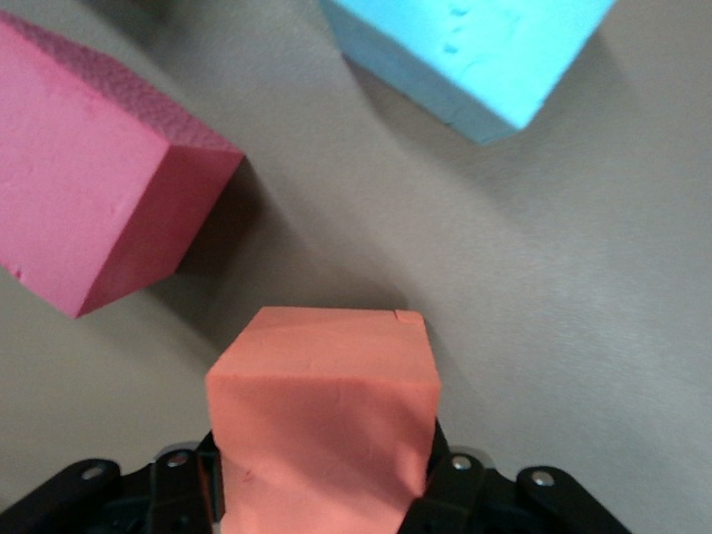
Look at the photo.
### Compare the depth of the surface at (426, 109) and the surface at (198, 456); which is closer to the camera? Answer in a sentence.
Between the surface at (426, 109) and the surface at (198, 456), the one that comes first in depth is the surface at (198, 456).

### Estimate how far from the lens the orange block at (322, 417) is. Answer in a sentence.
The orange block at (322, 417) is at a depth of 11.3 centimetres.

### Estimate the real-world distance between the orange block at (322, 417) and the surface at (198, 456). Answer in a sentence.
distance from the orange block at (322, 417) to the surface at (198, 456) is roughly 3.6 centimetres

### Estimate how far the surface at (586, 369) lies from the surface at (426, 109) in the physical scene. Answer in a sentence.
Measured point to point, the surface at (426, 109) and the surface at (586, 369) are 12.2 centimetres apart.

